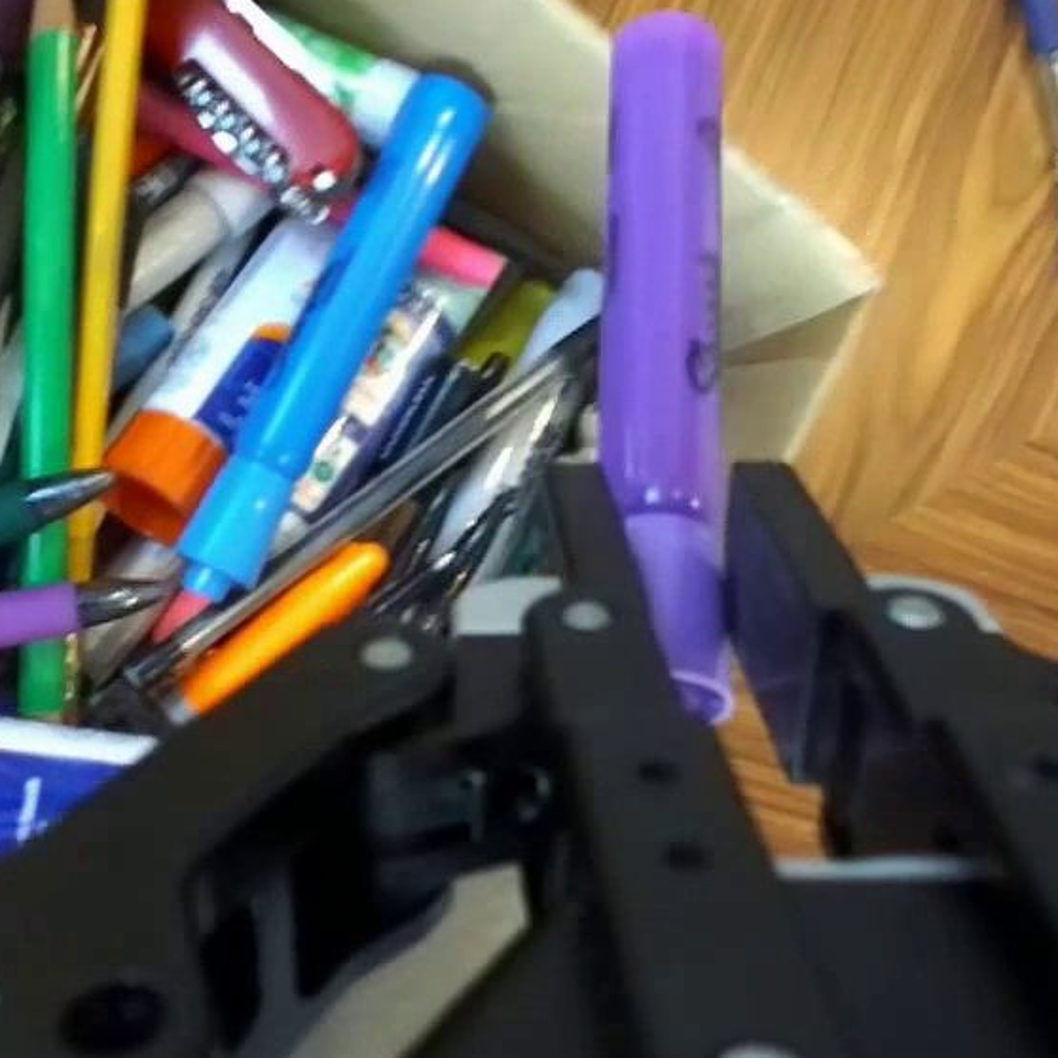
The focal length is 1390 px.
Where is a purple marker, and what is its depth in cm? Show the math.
Position in the image: (664, 268)
Opposite edges: (598, 371), (719, 369)
Size in the image = √((719 − 598)² + (371 − 369)²) = 121 px
True size ≈ 1.6 cm
Depth = focal length × true size ÷ size in the image = 1390 × 1.6 ÷ 121 = 18.4 cm
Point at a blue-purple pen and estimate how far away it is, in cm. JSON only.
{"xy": [1047, 54], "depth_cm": 44.1}
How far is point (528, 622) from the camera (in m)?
0.128
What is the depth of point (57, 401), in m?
0.275
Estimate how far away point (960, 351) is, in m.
0.432
